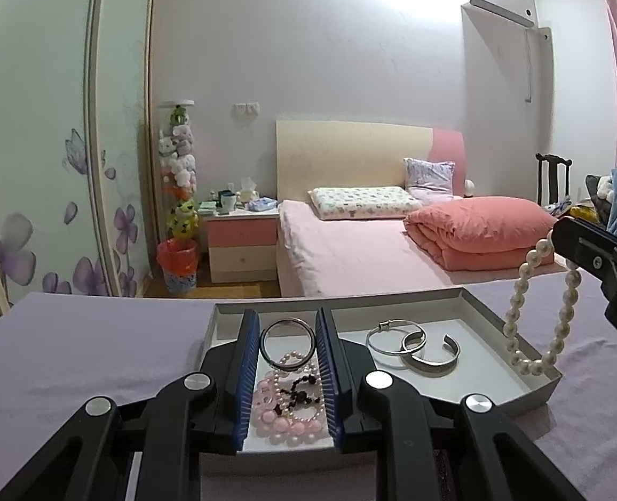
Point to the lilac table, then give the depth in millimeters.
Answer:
(74,359), 284 millimeters

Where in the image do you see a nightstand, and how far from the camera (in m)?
(242, 239), 1.990 m

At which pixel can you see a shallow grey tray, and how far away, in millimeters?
(491, 316), 350 millimeters

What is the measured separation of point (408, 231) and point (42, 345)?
5.302 ft

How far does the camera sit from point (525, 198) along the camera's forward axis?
264.0 centimetres

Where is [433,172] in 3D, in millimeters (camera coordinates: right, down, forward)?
(905, -549, 2216)

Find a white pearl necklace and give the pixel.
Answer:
(539, 316)

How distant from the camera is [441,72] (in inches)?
85.17

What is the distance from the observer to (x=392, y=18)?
1972mm

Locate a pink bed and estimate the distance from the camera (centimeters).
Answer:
[369,247], 150.0 centimeters

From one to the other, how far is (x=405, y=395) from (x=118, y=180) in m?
1.82

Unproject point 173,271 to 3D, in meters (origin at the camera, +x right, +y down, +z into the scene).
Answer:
(-0.810, 0.129, 1.865)

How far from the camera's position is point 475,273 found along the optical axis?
125.4 cm

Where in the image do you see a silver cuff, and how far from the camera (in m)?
(435, 356), 0.329 m

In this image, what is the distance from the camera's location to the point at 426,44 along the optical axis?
6.800 feet

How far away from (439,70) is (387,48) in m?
0.47

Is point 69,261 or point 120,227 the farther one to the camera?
point 120,227

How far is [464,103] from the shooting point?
7.450ft

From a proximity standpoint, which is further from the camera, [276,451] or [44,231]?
[44,231]

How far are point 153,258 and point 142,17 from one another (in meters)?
1.67

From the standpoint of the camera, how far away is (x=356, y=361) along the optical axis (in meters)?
0.09

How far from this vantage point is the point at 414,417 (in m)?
0.07
